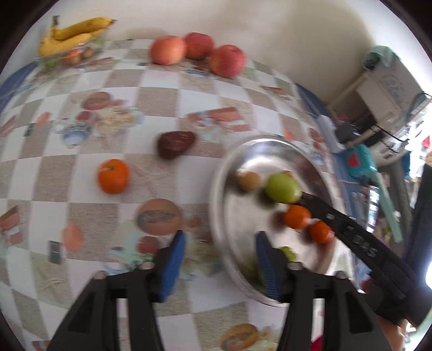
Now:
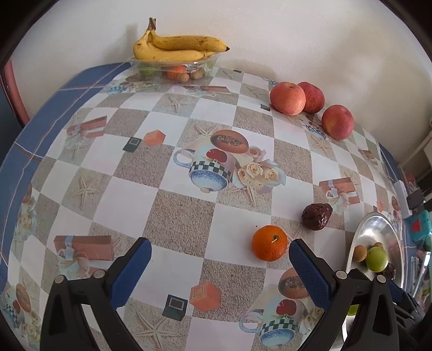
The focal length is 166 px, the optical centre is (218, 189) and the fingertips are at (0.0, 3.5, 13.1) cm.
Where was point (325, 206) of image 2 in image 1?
[179, 133]
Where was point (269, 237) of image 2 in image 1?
[103, 168]
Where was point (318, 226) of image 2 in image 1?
[170, 153]
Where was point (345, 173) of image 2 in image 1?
[228, 103]
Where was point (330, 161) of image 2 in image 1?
[206, 94]
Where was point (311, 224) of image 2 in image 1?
[163, 152]
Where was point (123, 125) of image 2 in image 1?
[25, 117]
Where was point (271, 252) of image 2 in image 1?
[106, 182]
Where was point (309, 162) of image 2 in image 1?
[175, 98]
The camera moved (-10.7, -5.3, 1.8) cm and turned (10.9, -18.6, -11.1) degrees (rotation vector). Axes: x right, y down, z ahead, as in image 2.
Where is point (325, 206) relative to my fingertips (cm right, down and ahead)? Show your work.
Match in image 1: (179, 133)
Lens distortion: too large to triangulate
Depth by eye: about 17.5 cm
Right of the camera: about 13.3 cm
Down from the camera: about 2.1 cm
Offset = (right, down, depth) - fingertips = (13.3, 2.1, 17.5) - (0.0, 3.5, 13.1) = (13.3, -1.4, 4.4) cm
Would the fingertips close on that exact spot? no
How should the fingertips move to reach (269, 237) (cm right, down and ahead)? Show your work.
Match in image 1: (103, 168)
Lens distortion: too large to triangulate
Depth by eye: about 14.5 cm
Right of the camera: about 4.7 cm
Down from the camera: about 4.5 cm
Offset = (right, down, depth) - fingertips = (4.7, 4.5, 14.5) - (0.0, 3.5, 13.1) = (4.7, 1.0, 1.4) cm
Would the fingertips close on that exact spot? maybe
